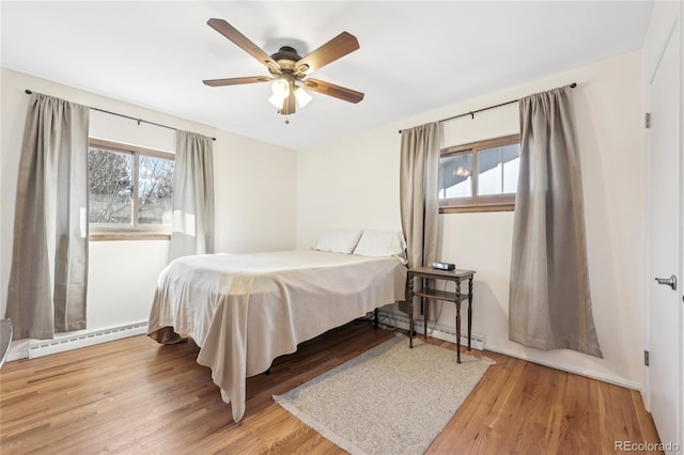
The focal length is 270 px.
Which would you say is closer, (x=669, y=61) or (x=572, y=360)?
(x=669, y=61)

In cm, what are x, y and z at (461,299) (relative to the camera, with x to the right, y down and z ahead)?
(103, 62, 238)

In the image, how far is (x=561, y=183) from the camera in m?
2.14

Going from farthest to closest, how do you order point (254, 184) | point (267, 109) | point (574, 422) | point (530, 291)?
1. point (254, 184)
2. point (267, 109)
3. point (530, 291)
4. point (574, 422)

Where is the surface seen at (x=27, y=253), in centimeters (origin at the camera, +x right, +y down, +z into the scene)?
(-263, 22, 230)

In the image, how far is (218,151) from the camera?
11.6 feet

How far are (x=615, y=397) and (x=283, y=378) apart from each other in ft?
7.36

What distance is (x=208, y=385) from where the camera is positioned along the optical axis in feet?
6.30

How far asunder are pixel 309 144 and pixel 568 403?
3.94 metres

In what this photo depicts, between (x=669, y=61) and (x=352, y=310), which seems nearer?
(x=669, y=61)

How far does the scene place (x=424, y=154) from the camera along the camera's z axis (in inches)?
115

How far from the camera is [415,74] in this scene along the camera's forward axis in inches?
90.1

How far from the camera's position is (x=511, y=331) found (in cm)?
232

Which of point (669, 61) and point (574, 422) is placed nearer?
point (669, 61)

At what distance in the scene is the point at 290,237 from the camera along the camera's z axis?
4.43 metres

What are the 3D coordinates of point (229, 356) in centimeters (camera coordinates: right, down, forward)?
(-66, 75, 161)

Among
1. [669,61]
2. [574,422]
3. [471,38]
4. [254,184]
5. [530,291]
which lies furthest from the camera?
[254,184]

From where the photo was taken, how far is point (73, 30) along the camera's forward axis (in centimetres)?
181

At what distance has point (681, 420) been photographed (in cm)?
110

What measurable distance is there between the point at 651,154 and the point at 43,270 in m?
4.53

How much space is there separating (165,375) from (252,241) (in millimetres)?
2071

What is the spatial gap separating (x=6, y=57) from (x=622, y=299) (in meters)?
4.94

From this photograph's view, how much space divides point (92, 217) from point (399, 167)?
3225 millimetres
